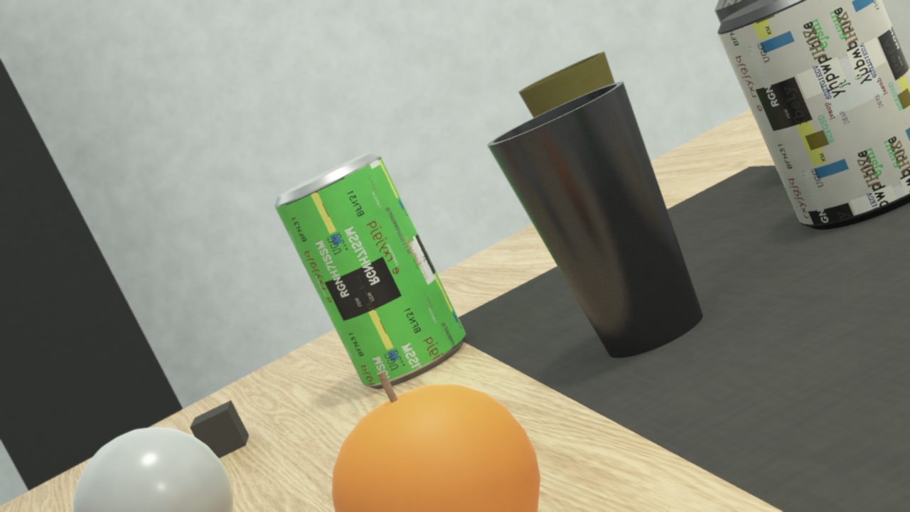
Operator: From where the camera is, is the cube near x=220, y=429 the more distant one compared to the surface at x=258, y=331?
Robot: No
Operator: Out of the surface at x=588, y=246 and the can near x=372, y=271, which one is the farther away?
Robot: The can near x=372, y=271
Operator: Please verify whether the lens is less than 34 cm from the cup near x=603, y=218.
Robot: No
Operator: Looking at this photo, what's the depth of the surface at x=82, y=249?
Robot: 288.6 cm
Operator: What is the Euclidean distance between the cup near x=603, y=218 and the cube near x=220, y=429?
Robot: 30.6 cm
Operator: From where this photo was taken, how far away is the surface at x=193, y=317?
Robot: 328.0 cm
